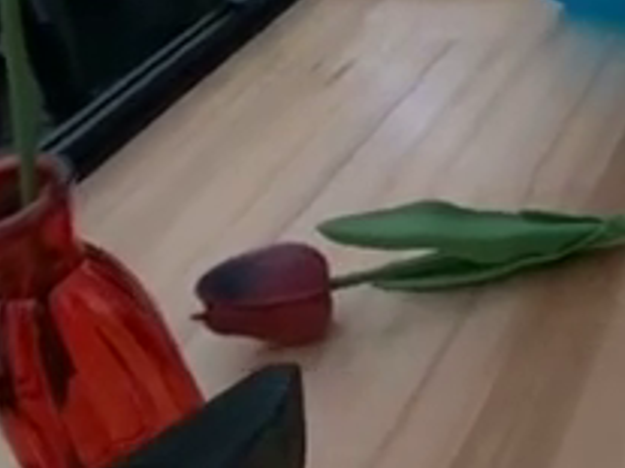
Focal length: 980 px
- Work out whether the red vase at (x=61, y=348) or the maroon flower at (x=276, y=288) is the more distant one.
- the maroon flower
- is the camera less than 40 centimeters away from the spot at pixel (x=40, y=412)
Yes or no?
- yes
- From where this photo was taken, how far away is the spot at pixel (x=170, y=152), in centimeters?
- 48.7 centimeters
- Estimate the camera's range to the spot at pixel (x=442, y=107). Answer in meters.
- 0.453 meters
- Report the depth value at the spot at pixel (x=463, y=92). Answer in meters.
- 0.462 meters
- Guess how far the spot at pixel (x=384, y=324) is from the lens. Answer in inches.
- 13.1 inches
